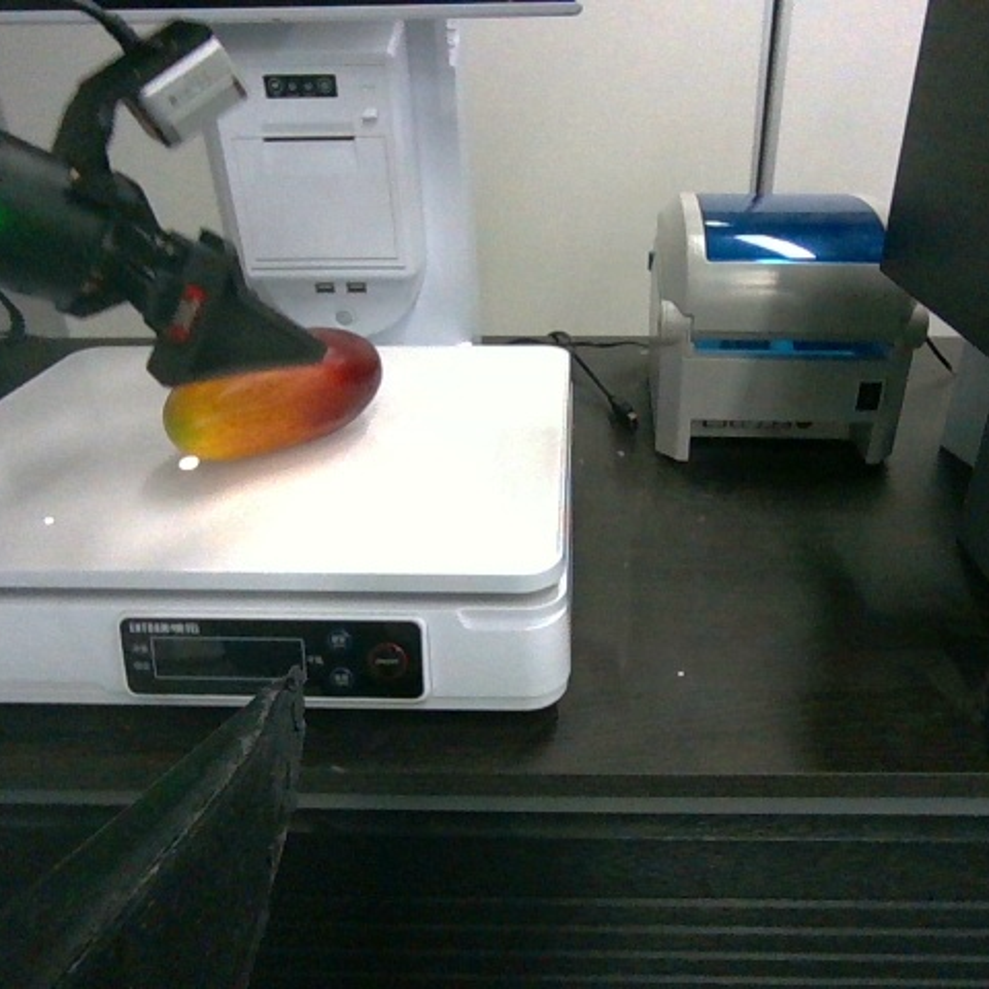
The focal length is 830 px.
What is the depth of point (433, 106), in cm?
57.3
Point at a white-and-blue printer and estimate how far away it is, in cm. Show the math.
Position in the image: (788, 312)
Edge pixels: (652, 326), (926, 331)
Span in pixels = √((926 - 652)² + (331 - 326)²) = 274 px
True span ≈ 18.6 cm
Distance from the camera = focal length × true span / span in pixels = 830 × 18.6 / 274 = 56.3 cm
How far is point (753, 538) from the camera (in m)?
0.528
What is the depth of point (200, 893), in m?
0.075
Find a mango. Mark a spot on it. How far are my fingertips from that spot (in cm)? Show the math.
Where the fingertips would meet: at (631, 698), depth ≈ 10.1 cm
Mango: at (273, 398), depth ≈ 40.3 cm
Ahead = object depth - fingertip depth = 40.3 - 10.1 = 30.2 cm
Right of the fingertips ≈ -14.7 cm
Down from the fingertips ≈ -7.8 cm
Distance = √(ahead² + right² + down²) = √(30.2² + (-14.7)² + (-7.8)²) = 34.5 cm
